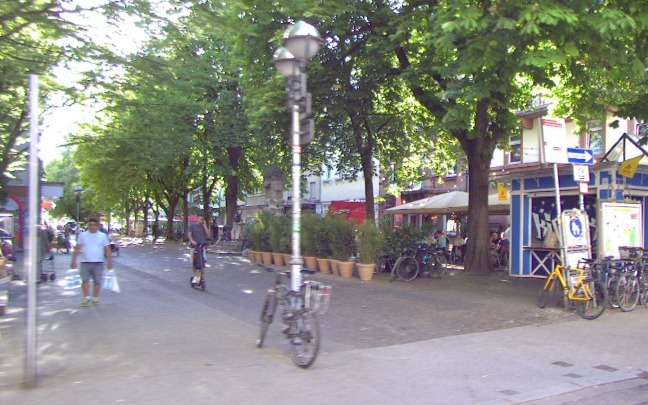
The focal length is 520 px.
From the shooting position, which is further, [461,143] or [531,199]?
[461,143]

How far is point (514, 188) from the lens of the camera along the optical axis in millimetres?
15345

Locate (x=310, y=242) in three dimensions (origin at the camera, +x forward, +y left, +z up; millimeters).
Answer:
(18391, 467, -1368)

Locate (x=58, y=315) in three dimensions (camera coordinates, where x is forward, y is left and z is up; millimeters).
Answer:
(8592, 4362, -1790)

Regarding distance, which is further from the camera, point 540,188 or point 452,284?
point 540,188

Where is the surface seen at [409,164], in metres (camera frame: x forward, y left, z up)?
(27.64, -4.53, 1.92)

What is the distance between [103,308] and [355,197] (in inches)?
1218

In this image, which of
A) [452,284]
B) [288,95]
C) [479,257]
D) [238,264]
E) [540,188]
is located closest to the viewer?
[288,95]

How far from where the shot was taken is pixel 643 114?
475 inches

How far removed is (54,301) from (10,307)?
1104 millimetres

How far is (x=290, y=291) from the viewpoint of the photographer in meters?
6.19

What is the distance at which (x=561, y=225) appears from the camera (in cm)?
951

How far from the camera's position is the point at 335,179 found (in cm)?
4775

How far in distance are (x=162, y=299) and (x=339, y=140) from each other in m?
14.6

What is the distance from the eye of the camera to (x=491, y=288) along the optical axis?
11.8 meters

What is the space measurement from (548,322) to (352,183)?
37439 mm

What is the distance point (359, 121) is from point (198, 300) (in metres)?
12.3

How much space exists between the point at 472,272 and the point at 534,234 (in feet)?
6.77

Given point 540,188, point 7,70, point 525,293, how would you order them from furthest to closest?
point 540,188 > point 525,293 > point 7,70

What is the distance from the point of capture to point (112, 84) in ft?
31.3

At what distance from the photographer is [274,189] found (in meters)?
30.6

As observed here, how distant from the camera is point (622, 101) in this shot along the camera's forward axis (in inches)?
495

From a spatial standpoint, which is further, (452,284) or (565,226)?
(452,284)
